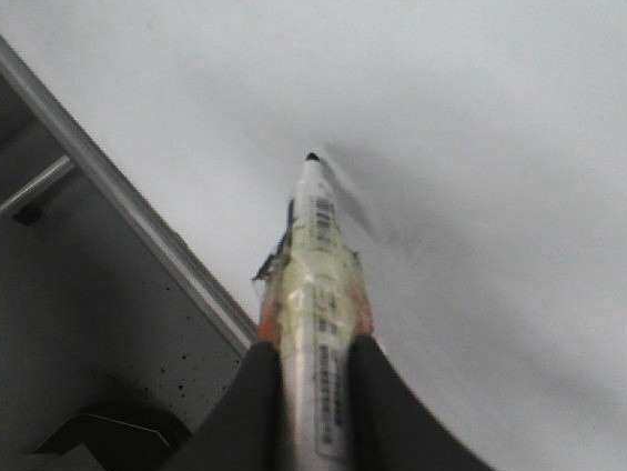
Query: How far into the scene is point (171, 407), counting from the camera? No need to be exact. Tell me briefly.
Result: It's 105cm away.
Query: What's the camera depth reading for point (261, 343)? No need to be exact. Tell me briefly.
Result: Around 11cm.
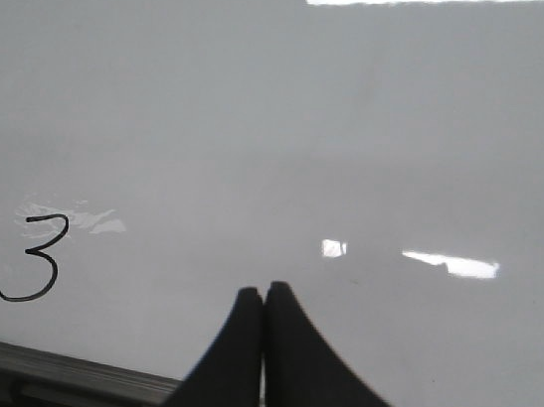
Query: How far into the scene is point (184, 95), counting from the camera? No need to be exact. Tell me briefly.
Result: It's 34cm away.
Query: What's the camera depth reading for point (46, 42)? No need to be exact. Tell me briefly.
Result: Around 36cm.
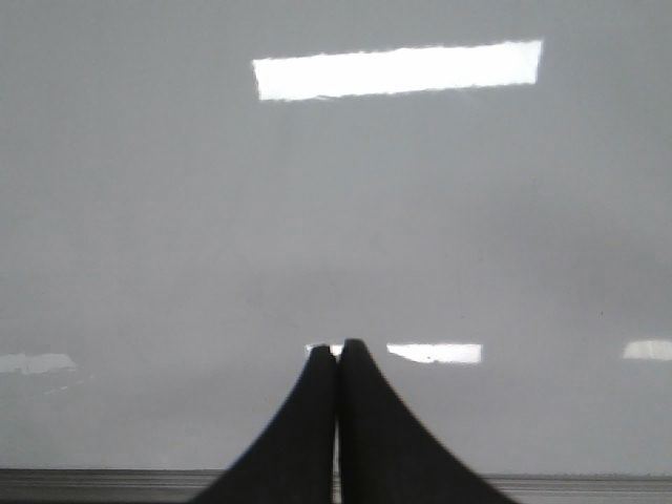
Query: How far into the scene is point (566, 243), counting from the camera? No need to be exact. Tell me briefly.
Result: It's 32cm away.
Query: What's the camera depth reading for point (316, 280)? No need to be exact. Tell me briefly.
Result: Around 33cm.
